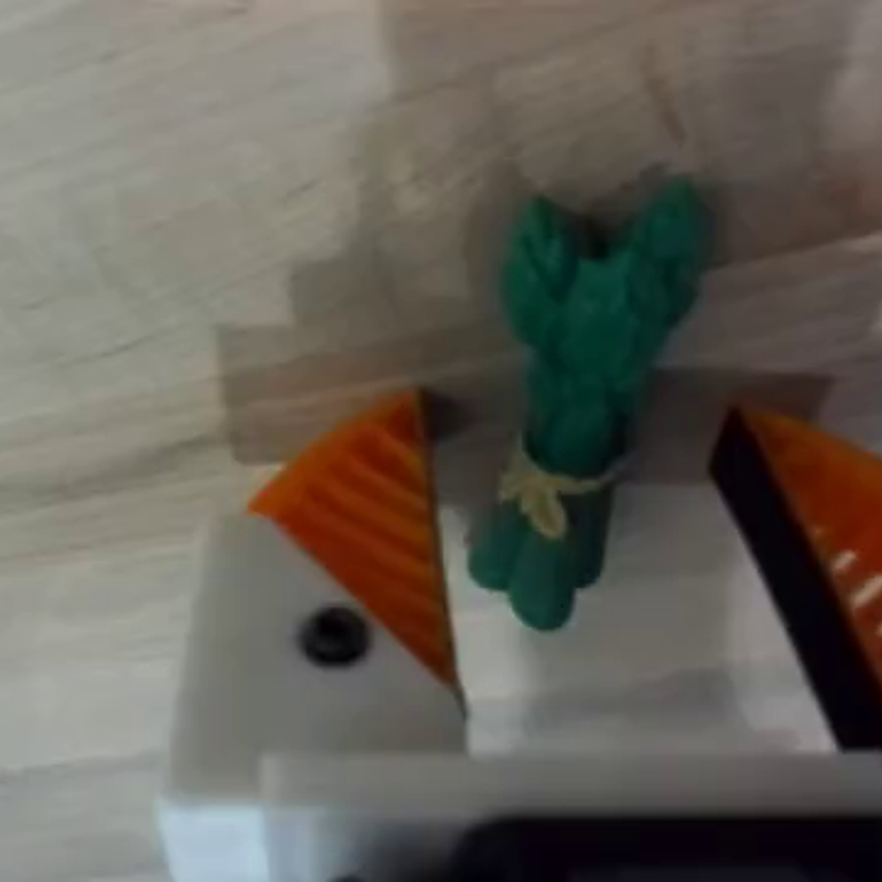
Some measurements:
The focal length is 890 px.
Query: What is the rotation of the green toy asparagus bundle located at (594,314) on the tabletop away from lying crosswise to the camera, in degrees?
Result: Approx. 76 deg.
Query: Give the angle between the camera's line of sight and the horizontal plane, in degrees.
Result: Approx. 56 deg.
